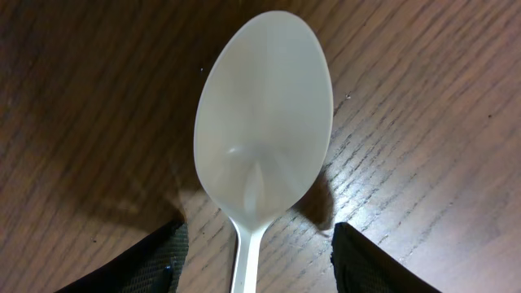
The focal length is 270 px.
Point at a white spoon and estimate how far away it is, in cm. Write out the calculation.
Pixel: (264, 118)
Edges: (195, 136), (320, 167)
Size in the image = √((320 − 195)² + (167 − 136)²) = 129 px
Real size ≈ 3.9 cm
Depth = focal length × real size ÷ size in the image = 270 × 3.9 ÷ 129 = 8.2 cm
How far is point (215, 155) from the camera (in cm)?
8.0
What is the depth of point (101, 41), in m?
0.067
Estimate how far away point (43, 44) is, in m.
0.066
